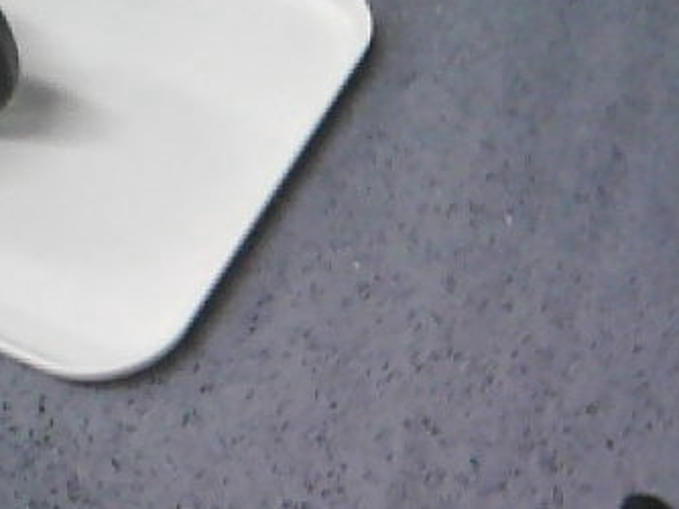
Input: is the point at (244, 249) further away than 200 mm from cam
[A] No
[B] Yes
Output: B
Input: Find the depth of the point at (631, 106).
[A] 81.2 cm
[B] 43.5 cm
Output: B
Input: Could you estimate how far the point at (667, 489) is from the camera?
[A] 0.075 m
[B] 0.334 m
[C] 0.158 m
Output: B
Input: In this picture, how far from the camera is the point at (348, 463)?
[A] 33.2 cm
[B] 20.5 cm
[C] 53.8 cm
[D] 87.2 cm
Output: A
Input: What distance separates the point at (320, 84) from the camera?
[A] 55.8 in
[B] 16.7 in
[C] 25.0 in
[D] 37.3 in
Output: B
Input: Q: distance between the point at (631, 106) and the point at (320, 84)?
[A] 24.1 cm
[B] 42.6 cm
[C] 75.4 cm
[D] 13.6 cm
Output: D
